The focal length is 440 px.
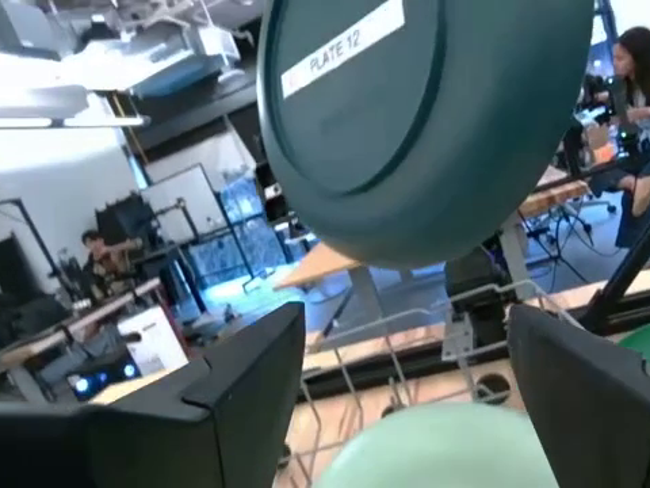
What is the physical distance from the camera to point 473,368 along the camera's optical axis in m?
0.643

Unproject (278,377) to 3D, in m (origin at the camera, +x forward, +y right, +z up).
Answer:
(0.084, -0.009, -0.025)

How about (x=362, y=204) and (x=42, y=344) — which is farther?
(x=42, y=344)

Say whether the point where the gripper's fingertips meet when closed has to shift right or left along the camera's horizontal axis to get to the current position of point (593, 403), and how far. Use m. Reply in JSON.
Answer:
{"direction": "right", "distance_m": 0.023}

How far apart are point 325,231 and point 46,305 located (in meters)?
3.803

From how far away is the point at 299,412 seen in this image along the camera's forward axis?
72.9 cm

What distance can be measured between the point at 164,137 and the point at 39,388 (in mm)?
3000

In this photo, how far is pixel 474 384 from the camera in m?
0.588

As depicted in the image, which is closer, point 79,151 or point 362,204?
point 362,204

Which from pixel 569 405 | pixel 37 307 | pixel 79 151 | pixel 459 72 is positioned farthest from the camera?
pixel 79 151

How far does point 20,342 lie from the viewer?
3.153 metres

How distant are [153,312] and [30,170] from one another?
345.9 centimetres

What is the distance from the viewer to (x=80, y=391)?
3227 mm

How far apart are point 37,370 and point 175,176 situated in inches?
99.61

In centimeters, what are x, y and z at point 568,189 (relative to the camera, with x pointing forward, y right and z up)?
(192.0, 112.1, 25.3)

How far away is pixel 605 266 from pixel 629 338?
2.396 m

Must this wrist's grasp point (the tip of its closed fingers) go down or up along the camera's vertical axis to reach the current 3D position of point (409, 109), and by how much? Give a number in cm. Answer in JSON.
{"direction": "up", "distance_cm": 7.1}

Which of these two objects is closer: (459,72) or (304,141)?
(459,72)

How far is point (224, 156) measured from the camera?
207.95 inches

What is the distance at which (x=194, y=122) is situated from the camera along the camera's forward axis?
5226 mm

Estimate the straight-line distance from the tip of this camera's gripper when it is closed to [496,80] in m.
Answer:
0.091

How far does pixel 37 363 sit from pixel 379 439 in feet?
12.178

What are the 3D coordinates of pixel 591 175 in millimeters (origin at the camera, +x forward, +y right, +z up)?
(2069, 1331, 343)

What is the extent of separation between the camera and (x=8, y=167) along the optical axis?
13.560 feet

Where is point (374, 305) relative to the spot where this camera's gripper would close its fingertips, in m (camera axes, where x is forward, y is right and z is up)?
(2.377, 0.265, -0.332)

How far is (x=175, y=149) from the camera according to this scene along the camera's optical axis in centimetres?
526.5

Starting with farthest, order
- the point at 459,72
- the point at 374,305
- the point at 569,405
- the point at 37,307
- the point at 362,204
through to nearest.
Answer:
1. the point at 37,307
2. the point at 374,305
3. the point at 362,204
4. the point at 459,72
5. the point at 569,405
